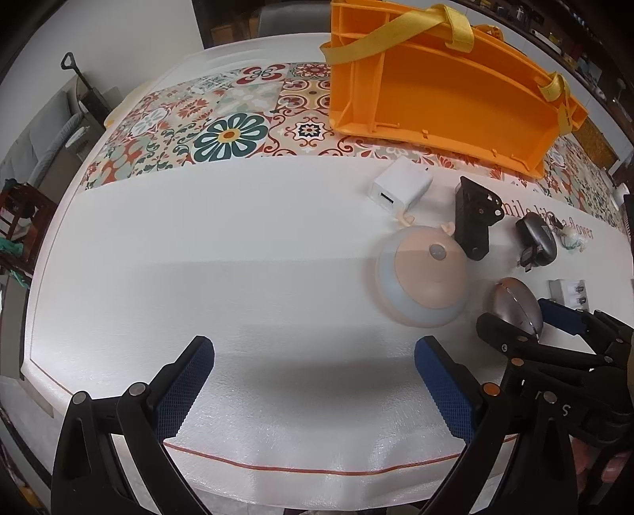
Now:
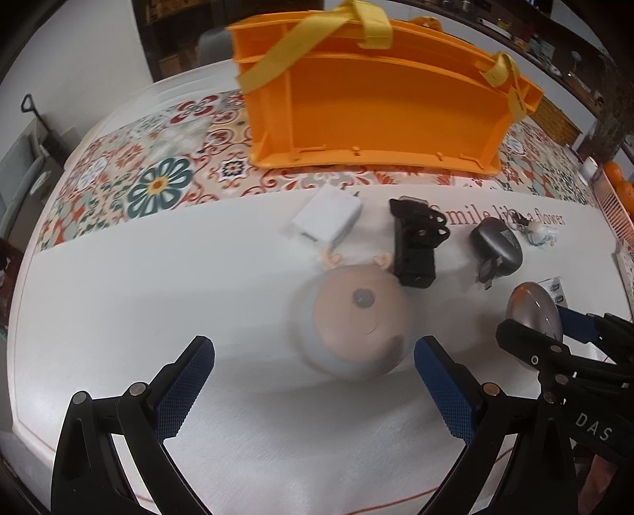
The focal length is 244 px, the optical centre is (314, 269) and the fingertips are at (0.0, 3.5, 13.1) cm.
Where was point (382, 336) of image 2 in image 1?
[449, 289]
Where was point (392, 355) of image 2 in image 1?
[454, 307]
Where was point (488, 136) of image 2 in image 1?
[537, 143]
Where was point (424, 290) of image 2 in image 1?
[476, 262]
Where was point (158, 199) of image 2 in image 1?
[231, 147]
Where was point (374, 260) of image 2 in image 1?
[440, 227]
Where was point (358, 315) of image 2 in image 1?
[432, 265]
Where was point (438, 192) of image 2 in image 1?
[490, 184]
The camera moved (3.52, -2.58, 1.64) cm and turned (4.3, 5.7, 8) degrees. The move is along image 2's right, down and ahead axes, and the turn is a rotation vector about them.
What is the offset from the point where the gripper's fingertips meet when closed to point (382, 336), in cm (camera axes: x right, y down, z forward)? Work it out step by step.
In image 1: (449, 289)
Lens distortion: too large to triangulate
Depth ≈ 12.5 cm
Right of the camera ≈ 3.7 cm
Down from the camera ≈ 3.6 cm
From the fingertips = (right, down, depth) - fingertips = (3.7, 3.6, 12.5) - (0.0, 3.5, 13.1) = (3.7, 0.1, -0.6) cm
Between the fingers? maybe
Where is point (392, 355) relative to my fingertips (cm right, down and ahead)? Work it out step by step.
In image 1: (454, 307)
Lens distortion: too large to triangulate
Depth ≈ 12.5 cm
Right of the camera ≈ 4.4 cm
Down from the camera ≈ 4.8 cm
From the fingertips = (right, down, depth) - fingertips = (4.4, 4.8, 12.5) - (0.0, 3.5, 13.1) = (4.4, 1.3, -0.6) cm
Between the fingers? maybe
